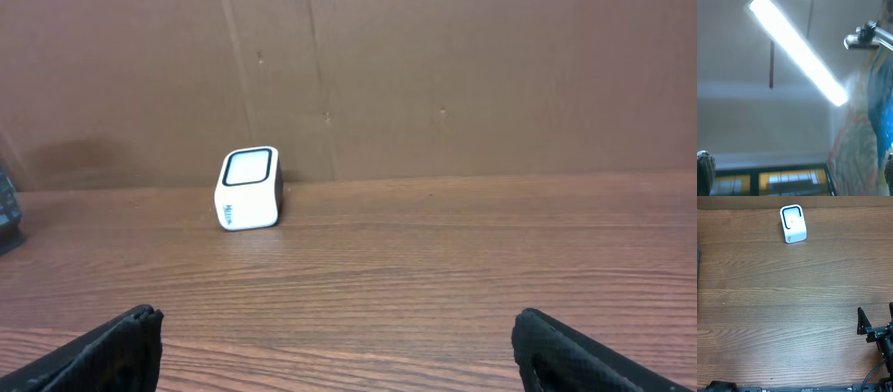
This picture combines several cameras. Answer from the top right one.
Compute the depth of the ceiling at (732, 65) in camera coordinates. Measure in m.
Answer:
Roughly 1.80 m.
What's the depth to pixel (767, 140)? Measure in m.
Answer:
I'd say 2.43 m.
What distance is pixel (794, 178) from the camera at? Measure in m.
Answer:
Looks like 2.54 m.
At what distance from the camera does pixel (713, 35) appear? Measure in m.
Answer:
Close to 1.56 m.
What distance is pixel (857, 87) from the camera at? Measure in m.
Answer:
Pixel (857, 87) sits about 2.06 m away.
